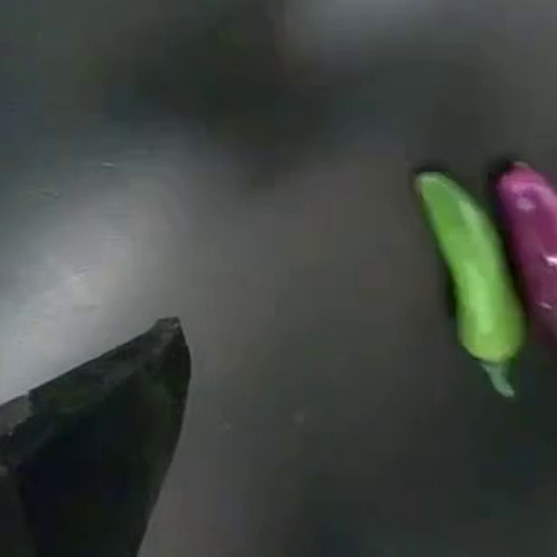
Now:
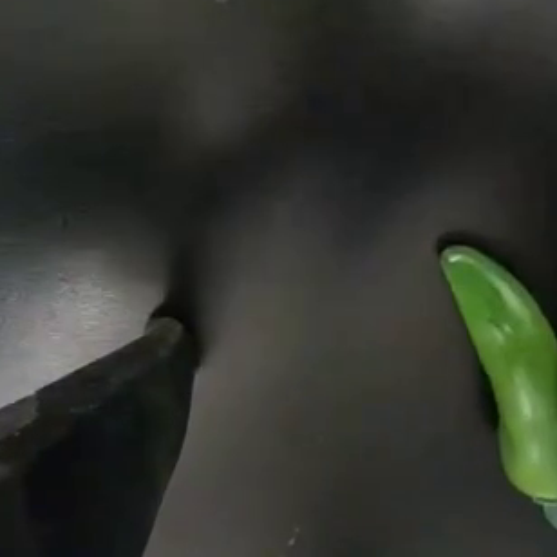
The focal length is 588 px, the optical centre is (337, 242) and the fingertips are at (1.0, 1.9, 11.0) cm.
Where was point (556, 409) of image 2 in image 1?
[498, 290]
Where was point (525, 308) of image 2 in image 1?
[476, 216]
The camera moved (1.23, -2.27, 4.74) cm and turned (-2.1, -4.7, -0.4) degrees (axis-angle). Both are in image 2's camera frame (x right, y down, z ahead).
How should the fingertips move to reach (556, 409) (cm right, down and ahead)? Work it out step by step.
In image 1: (498, 290)
Lens distortion: small
Without the rotation = (498, 290) rotated by (2.1, 4.7, 0.4) degrees = (550, 271)
Disparity in y = 271 - 409 = -138 px
Pixels from centre = 271 - 242 = 29 px
Depth = (focal length · move down - pixels from centre · move ahead) / disparity = (588 · (-2.27) - 29 · 4.74) / (-138) = (-1334.76 - 137.46) / (-138) = -1472.22 / (-138) = 10.7 cm
Right of the camera = (x - centre x) · depth / focal length = (556 - 337) · 10.7 / 588 = 4.0 cm
Down from the camera = (y - centre y) · depth / focal length = (409 - 242) · 10.7 / 588 = 3.0 cm
From the fingertips = (right, down, depth) - fingertips = (4.0, 3.0, 10.7) - (1.0, 1.9, 11.0) = (3.0, 1.1, -0.3) cm
Is that point where the fingertips would close? maybe
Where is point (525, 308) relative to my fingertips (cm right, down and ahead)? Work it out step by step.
In image 1: (476, 216)
Lens distortion: small
Without the rotation = (476, 216) rotated by (2.1, 4.7, 0.4) degrees = (529, 195)
Disparity in y = 195 - 308 = -113 px
Pixels from centre = 195 - 242 = -47 px
Depth = (focal length · move down - pixels from centre · move ahead) / disparity = (588 · (-2.27) - (-47) · 4.74) / (-113) = (-1334.76 - (-222.78)) / (-113) = -1111.98 / (-113) = 9.8 cm
Right of the camera = (x - centre x) · depth / focal length = (525 - 337) · 9.8 / 588 = 3.1 cm
Down from the camera = (y - centre y) · depth / focal length = (308 - 242) · 9.8 / 588 = 1.1 cm
From the fingertips = (right, down, depth) - fingertips = (3.1, 1.1, 9.8) - (1.0, 1.9, 11.0) = (2.1, -0.8, -1.2) cm
Is that point where the fingertips would close? maybe
